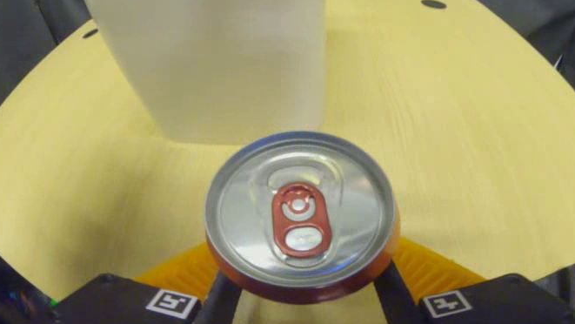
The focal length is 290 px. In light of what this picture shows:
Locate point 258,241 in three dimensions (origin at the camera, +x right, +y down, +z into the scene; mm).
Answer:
(-11, 33, 97)

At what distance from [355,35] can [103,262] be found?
47.0cm

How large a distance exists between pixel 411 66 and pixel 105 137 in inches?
16.30

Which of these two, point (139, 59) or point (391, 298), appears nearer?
point (391, 298)

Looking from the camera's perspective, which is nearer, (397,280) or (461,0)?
(397,280)

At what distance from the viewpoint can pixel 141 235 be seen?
0.752 feet

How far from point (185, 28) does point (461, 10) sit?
53.5 cm

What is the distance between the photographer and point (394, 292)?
0.306ft

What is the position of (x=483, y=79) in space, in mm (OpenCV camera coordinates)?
(257, -111, 283)

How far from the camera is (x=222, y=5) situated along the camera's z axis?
0.15 metres

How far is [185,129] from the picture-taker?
0.27 meters

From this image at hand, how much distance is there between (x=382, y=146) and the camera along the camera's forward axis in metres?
0.26

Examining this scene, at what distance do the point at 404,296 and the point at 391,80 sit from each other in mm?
288

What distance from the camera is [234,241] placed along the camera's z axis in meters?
0.10

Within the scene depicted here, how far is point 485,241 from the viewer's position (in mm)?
181

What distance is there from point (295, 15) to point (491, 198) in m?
0.24

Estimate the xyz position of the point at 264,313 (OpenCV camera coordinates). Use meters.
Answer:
(-0.020, 0.134, 0.183)

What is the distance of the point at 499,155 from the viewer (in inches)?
8.73

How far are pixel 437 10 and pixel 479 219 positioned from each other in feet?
1.51

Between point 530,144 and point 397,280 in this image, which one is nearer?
point 397,280

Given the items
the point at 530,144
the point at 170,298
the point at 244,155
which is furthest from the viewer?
the point at 530,144

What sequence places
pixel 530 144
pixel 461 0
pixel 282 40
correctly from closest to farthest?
pixel 282 40
pixel 530 144
pixel 461 0

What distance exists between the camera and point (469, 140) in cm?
24.0
